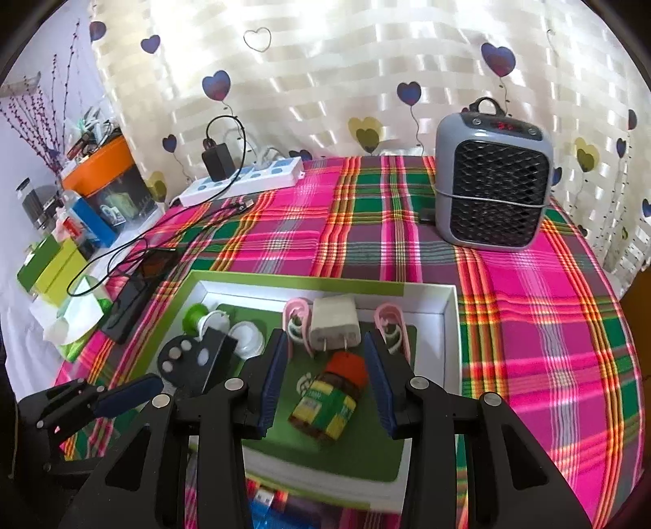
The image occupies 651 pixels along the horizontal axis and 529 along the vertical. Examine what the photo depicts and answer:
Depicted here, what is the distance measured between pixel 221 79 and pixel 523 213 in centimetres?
50.7

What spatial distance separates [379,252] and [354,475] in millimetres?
197

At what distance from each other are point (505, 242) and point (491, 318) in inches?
3.08

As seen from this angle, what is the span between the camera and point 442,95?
0.994 feet

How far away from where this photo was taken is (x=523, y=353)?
0.140 metres

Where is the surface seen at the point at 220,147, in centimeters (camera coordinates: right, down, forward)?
(-18.8, -22.7, 38.5)

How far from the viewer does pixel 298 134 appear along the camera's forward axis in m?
0.420

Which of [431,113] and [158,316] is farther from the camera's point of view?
[431,113]

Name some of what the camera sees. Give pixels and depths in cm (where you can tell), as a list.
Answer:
- plaid cloth (549, 325)
- grey heater (492, 183): 16.3 cm
- brown bottle (329, 397): 12.7 cm
- white charger plug (334, 323): 16.1 cm

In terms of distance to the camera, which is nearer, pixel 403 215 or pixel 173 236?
pixel 403 215

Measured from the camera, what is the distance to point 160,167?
43.0 centimetres

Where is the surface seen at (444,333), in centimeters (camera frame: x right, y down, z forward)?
(9.1, 4.6, 16.9)

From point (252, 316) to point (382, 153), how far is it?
369 millimetres

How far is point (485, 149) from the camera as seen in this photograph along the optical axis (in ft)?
0.487

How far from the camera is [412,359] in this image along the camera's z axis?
162mm

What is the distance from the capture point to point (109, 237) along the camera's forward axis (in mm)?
439

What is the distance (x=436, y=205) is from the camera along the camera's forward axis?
8.52 inches

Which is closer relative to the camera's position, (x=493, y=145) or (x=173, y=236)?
(x=493, y=145)
